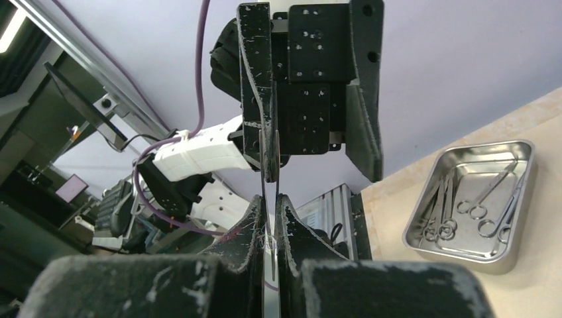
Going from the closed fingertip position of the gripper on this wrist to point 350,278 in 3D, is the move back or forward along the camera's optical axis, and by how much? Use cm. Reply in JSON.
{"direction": "back", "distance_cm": 11.6}

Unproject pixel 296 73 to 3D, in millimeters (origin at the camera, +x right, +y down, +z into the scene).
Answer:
(10, -59, 192)

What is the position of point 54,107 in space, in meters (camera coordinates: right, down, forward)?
(-2.886, -0.678, 3.605)

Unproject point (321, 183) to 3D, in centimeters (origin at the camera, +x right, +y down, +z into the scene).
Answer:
(11.5, 6.4, 83.1)

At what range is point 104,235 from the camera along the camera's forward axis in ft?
2.206

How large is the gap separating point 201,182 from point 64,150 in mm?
3482

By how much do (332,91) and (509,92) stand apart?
0.652 metres

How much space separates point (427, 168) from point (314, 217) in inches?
12.44

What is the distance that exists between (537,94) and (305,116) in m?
0.703

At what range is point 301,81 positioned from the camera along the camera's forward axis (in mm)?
193

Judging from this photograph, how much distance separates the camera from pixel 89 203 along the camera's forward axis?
3.235 meters

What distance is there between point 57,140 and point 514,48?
4.652m

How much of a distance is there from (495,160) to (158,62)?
755 mm

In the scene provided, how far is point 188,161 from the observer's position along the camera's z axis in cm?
41.2

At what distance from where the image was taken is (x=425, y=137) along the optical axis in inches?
28.08

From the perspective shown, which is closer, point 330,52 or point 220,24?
point 330,52

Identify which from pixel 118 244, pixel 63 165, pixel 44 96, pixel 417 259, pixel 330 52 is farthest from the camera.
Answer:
pixel 44 96

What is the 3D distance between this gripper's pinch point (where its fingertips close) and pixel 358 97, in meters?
0.070

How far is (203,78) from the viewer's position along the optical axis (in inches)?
27.11

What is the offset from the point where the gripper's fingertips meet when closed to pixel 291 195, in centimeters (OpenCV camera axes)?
(3.4, 8.3, 71.7)

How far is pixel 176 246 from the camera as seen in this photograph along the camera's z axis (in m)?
3.210

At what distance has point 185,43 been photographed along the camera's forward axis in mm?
654

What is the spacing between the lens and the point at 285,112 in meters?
0.199

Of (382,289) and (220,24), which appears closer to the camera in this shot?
(382,289)

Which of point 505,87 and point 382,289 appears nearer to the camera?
point 382,289

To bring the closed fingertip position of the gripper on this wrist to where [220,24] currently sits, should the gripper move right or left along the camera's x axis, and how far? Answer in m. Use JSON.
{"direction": "left", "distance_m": 0.126}

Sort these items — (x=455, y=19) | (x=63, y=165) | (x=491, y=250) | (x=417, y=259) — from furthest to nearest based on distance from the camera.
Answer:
(x=63, y=165), (x=455, y=19), (x=417, y=259), (x=491, y=250)
